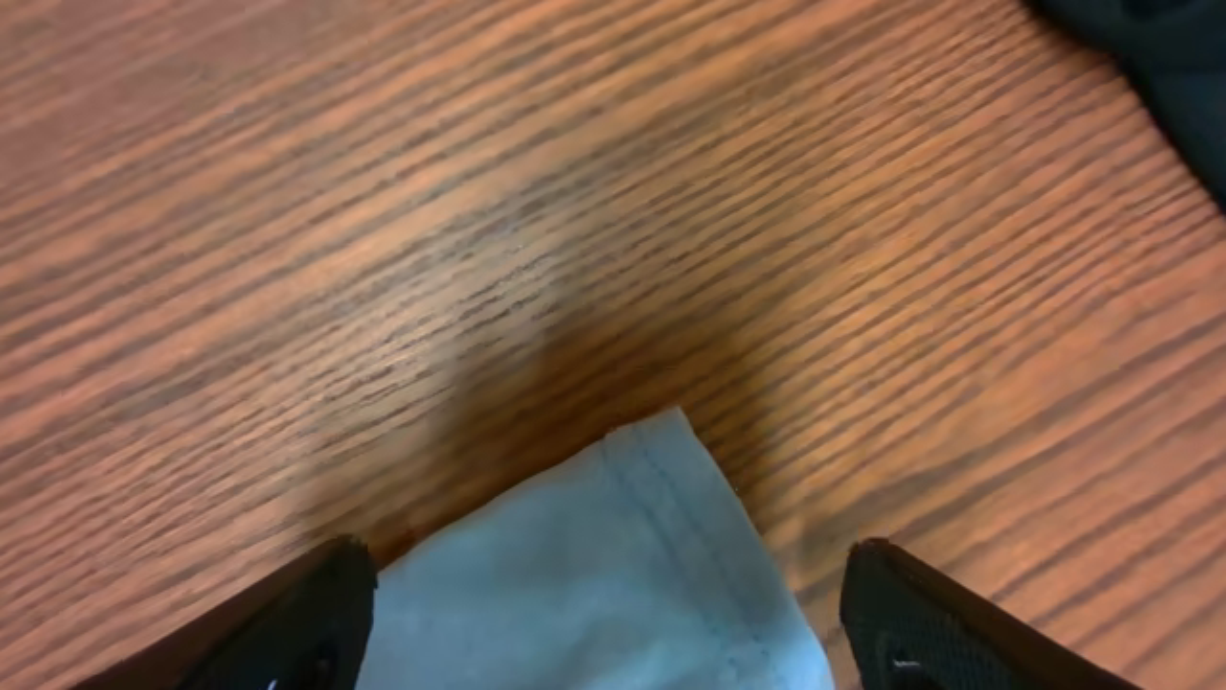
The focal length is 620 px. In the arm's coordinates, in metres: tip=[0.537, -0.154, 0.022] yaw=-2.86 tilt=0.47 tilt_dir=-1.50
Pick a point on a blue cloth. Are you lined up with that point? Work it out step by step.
Blue cloth: at (602, 585)
Spot straight below the gripper: (594, 532)
Offset right in the image ~ 0.001 m
Offset up in the image ~ -0.010 m
Image right, in the arm's axes = (cos(yaw), sin(yaw)) = (cos(-2.86), sin(-2.86)) = (-0.961, -0.278)
Image up, in the arm's axes = (-sin(yaw), cos(yaw)) = (0.278, -0.961)
Move = offset right * image right + offset up * image up = 0.001 * (-0.961, -0.278) + (-0.010) * (0.278, -0.961) = (-0.004, 0.009) m
New position = tip + move = (0.537, -0.154) + (-0.004, 0.009) = (0.533, -0.145) m
Distance to move = sqrt((-0.004)**2 + 0.009**2) = 0.010 m
Lined up (within 0.02 m)? 0.010 < 0.02, so yes
